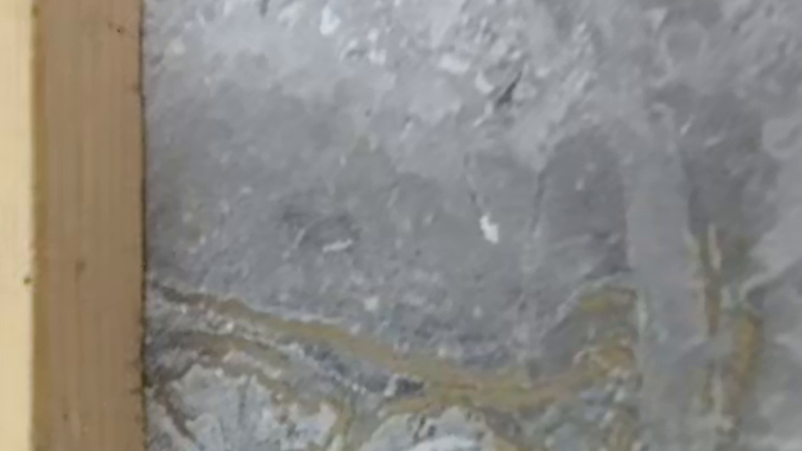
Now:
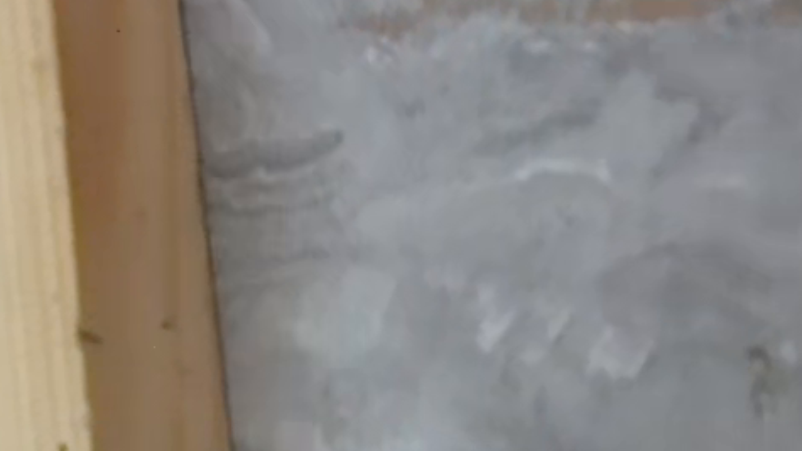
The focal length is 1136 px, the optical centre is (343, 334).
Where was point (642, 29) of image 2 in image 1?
out of view
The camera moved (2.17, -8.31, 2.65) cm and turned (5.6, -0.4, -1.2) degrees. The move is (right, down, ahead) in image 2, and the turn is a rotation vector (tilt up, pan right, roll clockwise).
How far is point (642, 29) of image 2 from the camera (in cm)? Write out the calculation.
In image 1: out of view, so can't triangulate
Depth by eye ~ 9.8 cm
